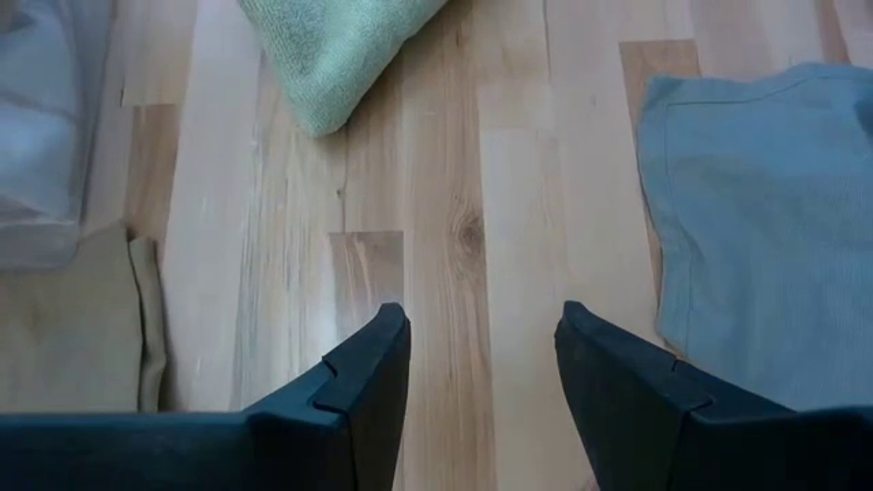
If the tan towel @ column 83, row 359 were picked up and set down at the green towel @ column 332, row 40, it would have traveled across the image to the right.
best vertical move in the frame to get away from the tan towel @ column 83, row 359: up
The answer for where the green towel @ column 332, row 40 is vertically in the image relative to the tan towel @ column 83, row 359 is up.
